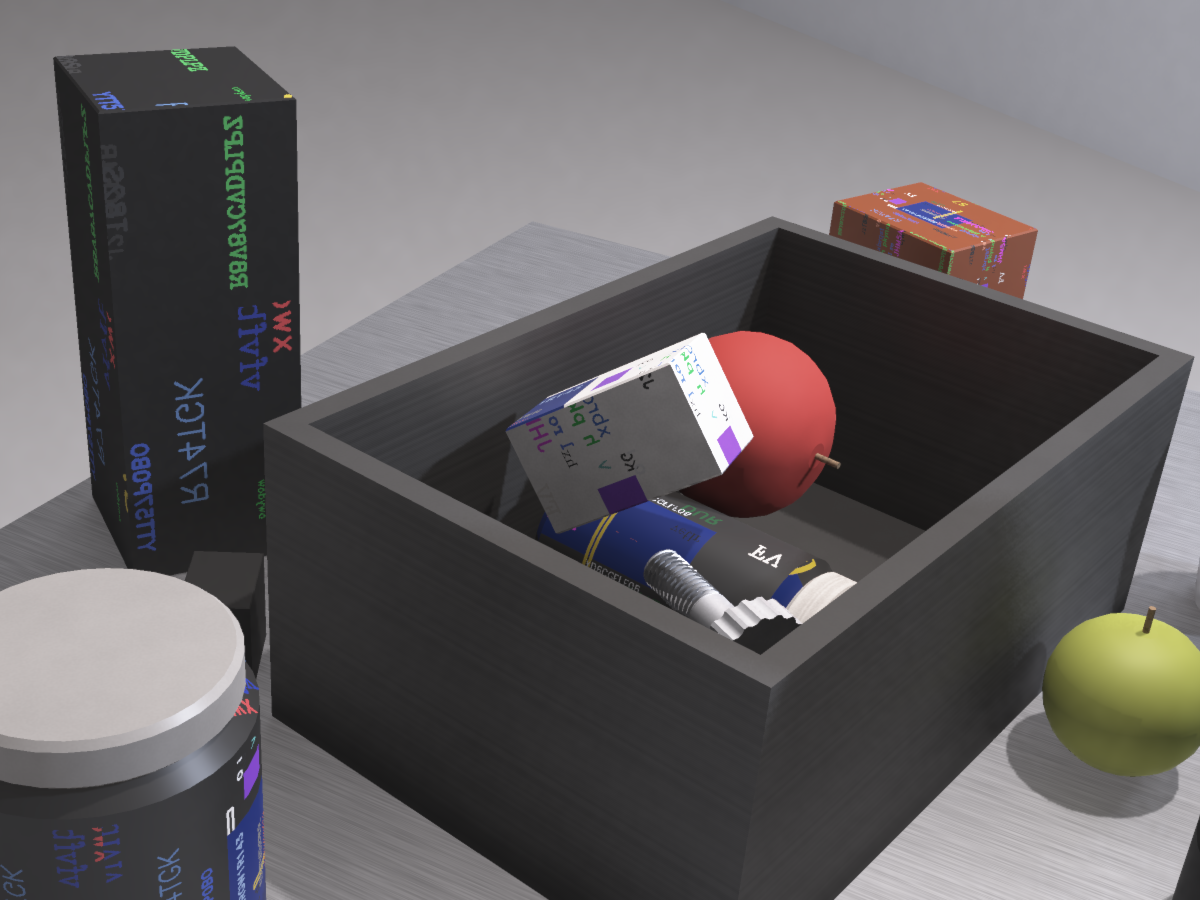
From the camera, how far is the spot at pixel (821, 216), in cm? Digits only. 323.2
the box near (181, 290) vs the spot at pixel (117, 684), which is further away box near (181, 290)
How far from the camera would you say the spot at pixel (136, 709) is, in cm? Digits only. 40.1
